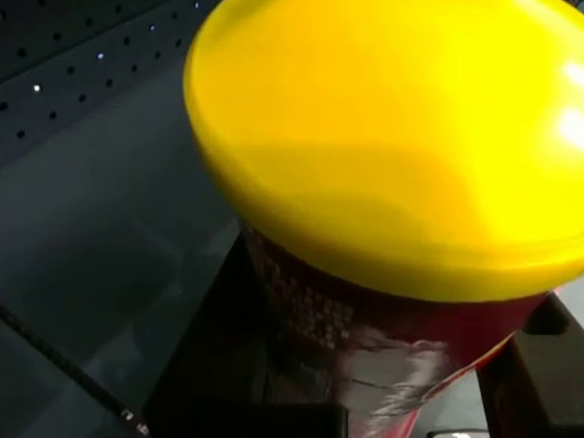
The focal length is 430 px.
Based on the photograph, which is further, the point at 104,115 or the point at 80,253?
the point at 104,115

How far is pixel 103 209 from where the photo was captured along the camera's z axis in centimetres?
30.0

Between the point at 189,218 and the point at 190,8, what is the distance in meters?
0.21

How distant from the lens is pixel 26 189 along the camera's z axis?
30.8 cm

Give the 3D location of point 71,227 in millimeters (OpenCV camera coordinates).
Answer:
(-140, 6, 290)

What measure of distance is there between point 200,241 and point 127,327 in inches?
2.63

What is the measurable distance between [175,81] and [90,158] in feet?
0.34

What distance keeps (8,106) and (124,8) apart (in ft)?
0.36

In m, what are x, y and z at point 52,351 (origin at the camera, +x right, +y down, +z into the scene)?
(-0.127, 0.071, 0.243)

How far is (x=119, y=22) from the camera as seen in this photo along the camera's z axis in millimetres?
341

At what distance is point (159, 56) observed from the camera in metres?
0.39

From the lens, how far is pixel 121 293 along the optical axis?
0.26 m

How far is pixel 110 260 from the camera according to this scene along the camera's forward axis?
0.909 feet

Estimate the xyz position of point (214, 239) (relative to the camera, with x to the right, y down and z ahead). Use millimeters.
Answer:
(-49, 14, 287)

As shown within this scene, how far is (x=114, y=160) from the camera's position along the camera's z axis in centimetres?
32.6

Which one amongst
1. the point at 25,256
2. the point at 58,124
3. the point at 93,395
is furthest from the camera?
the point at 58,124

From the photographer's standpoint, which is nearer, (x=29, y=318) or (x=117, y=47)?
(x=29, y=318)

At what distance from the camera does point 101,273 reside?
27.2 cm

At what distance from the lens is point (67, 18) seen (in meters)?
0.31

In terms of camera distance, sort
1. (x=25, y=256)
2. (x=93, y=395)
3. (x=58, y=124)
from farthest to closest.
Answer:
(x=58, y=124) > (x=25, y=256) > (x=93, y=395)

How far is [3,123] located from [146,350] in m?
0.18

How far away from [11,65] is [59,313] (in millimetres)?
161

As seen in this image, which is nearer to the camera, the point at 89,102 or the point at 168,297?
the point at 168,297
